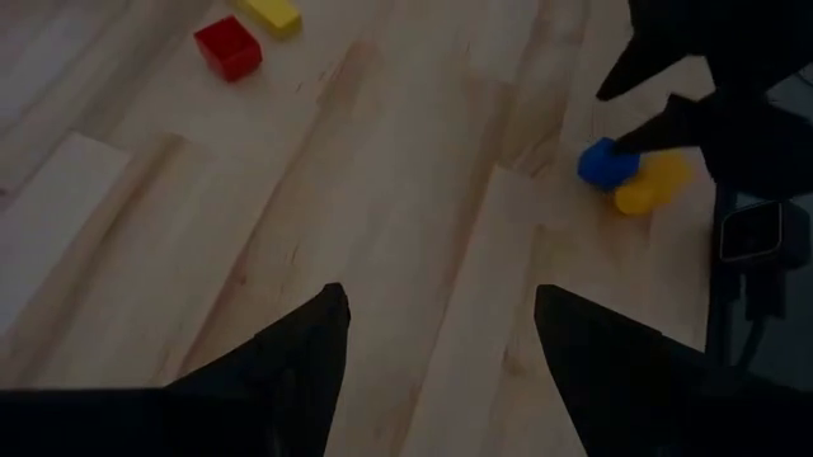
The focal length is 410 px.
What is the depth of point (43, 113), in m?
0.268
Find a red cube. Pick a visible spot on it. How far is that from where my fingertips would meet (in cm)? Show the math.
Where the fingertips would meet: at (447, 304), depth ≈ 11.0 cm
Red cube: at (226, 43), depth ≈ 28.5 cm
Forward = object depth - fingertip depth = 28.5 - 11.0 = 17.5 cm
Right of the fingertips ≈ -13.8 cm
Down from the fingertips ≈ -15.1 cm
Total distance = √(forward² + right² + down²) = √(17.5² + (-13.8)² + (-15.1)²) = 26.9 cm
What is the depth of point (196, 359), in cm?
23.9
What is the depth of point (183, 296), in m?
0.249
